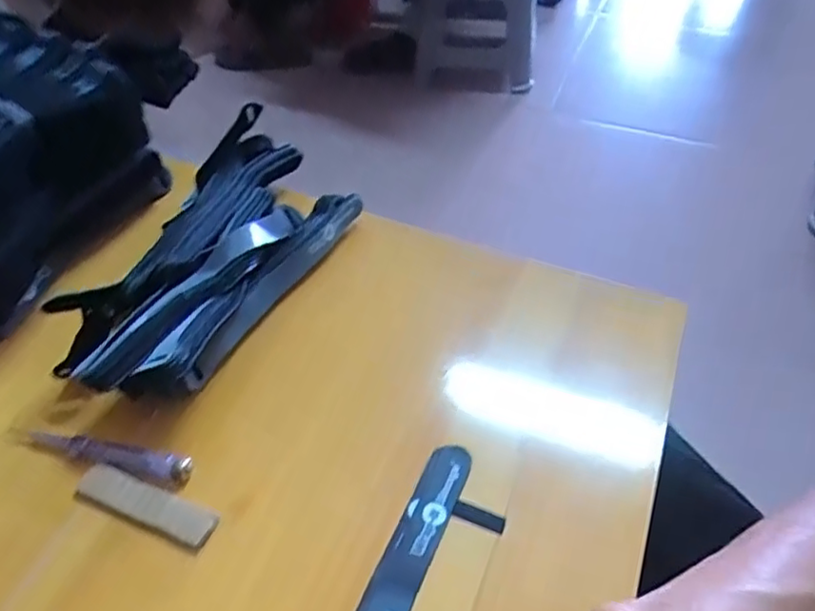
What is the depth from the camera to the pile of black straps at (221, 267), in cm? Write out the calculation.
Edge pixels: (60, 378), (292, 145)
Physical span parallel to the image plane ≈ 23.7 cm
Span in pixels = sqrt((292 - 60)^2 + (378 - 145)^2) = 329 px
Focal length ≈ 630 px
Depth = focal length * physical span / span in pixels = 630 * 23.7 / 329 = 45.4 cm
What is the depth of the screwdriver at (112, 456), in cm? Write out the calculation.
Edge pixels: (29, 441), (191, 474)
Physical span parallel to the image plane ≈ 9.9 cm
Span in pixels = sqrt((191 - 29)^2 + (474 - 441)^2) = 165 px
Depth = focal length * physical span / span in pixels = 630 * 9.9 / 165 = 37.8 cm
